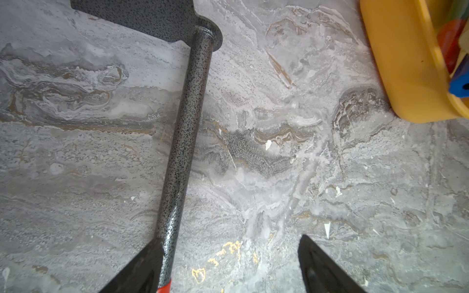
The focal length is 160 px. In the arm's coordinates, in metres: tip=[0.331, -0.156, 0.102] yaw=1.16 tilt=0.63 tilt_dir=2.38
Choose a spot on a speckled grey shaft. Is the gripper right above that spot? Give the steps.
Speckled grey shaft: at (186, 121)
Spot straight below the gripper: (211, 208)
Error right in the picture ≈ -0.028 m
Error up in the picture ≈ 0.082 m
Picture right, in the arm's axes = (cos(yaw), sin(yaw)) = (cos(1.16), sin(1.16)) = (0.399, 0.917)
Picture up, in the arm's axes = (-sin(yaw), cos(yaw)) = (-0.917, 0.399)
Move = error right × picture right + error up × picture up = -0.028 × (0.399, 0.917) + 0.082 × (-0.917, 0.399) = (-0.086, 0.007) m
Target = tip + move = (0.331, -0.156) + (-0.086, 0.007) = (0.245, -0.149) m
Length of the move = √((-0.086)² + 0.007²) = 0.086 m
Lined up (within 0.02 m)? 0.086 ≥ 0.02, so no
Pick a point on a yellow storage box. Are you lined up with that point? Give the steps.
Yellow storage box: at (406, 63)
Spot straight below the gripper: (211, 208)
Error right in the picture ≈ 0.244 m
Error up in the picture ≈ 0.168 m
Picture right, in the arm's axes = (cos(yaw), sin(yaw)) = (cos(1.16), sin(1.16)) = (0.399, 0.917)
Picture up, in the arm's axes = (-sin(yaw), cos(yaw)) = (-0.917, 0.399)
Move = error right × picture right + error up × picture up = 0.244 × (0.399, 0.917) + 0.168 × (-0.917, 0.399) = (-0.057, 0.291) m
Target = tip + move = (0.331, -0.156) + (-0.057, 0.291) = (0.274, 0.135) m
Length of the move = √((-0.057)² + 0.291²) = 0.297 m
Lined up (within 0.02 m)? 0.297 ≥ 0.02, so no
